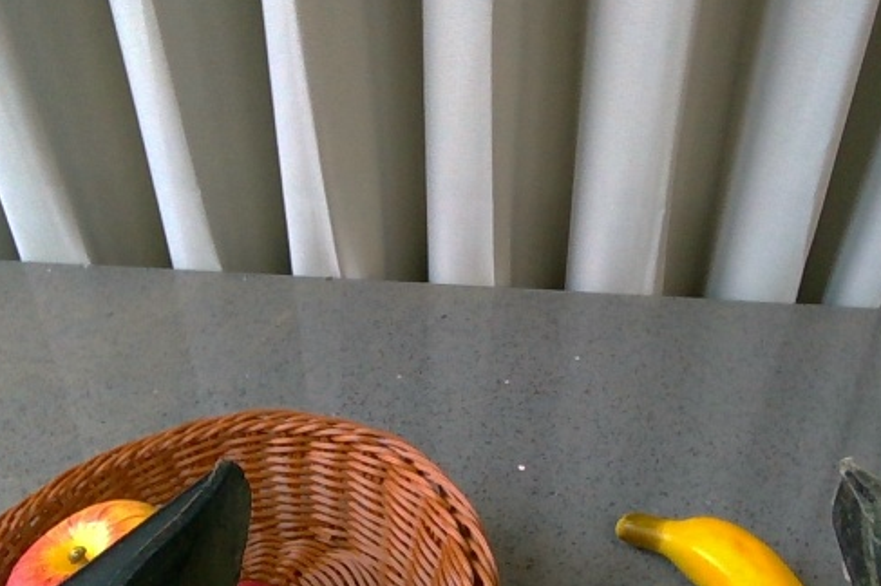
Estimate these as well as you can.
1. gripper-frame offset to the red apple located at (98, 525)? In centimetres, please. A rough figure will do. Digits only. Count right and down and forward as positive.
(-17, 16, 15)
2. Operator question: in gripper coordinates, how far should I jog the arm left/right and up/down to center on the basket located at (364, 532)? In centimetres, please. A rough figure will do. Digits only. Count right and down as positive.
(-6, 21)
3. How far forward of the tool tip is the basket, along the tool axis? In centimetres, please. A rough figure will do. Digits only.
20
